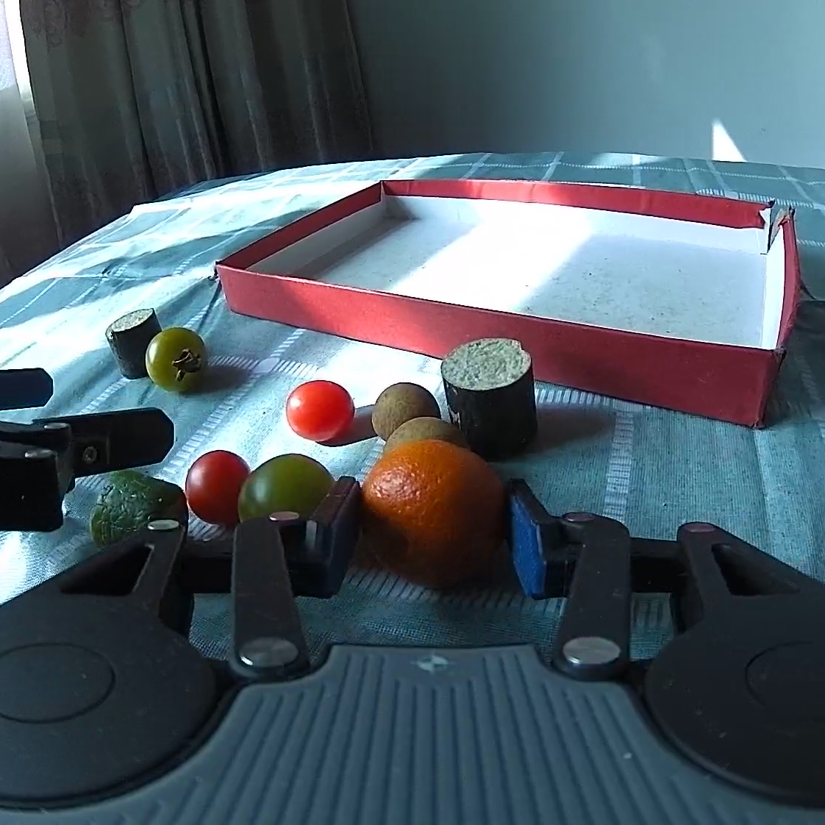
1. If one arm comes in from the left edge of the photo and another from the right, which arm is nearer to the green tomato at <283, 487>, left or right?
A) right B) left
B)
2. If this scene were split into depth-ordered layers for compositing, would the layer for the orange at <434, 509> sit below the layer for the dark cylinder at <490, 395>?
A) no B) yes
A)
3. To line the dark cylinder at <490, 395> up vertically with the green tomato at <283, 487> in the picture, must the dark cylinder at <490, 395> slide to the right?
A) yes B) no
B)
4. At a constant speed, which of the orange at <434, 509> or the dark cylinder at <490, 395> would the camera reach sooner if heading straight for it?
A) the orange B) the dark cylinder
A)
